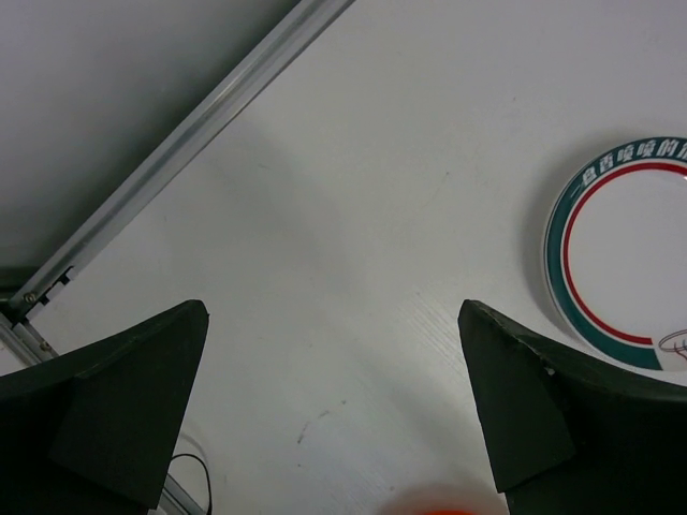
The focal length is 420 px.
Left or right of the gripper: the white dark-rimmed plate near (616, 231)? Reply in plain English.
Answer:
Pretty sure it's right.
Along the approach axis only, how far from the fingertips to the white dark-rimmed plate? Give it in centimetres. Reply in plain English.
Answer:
17.1 cm more.
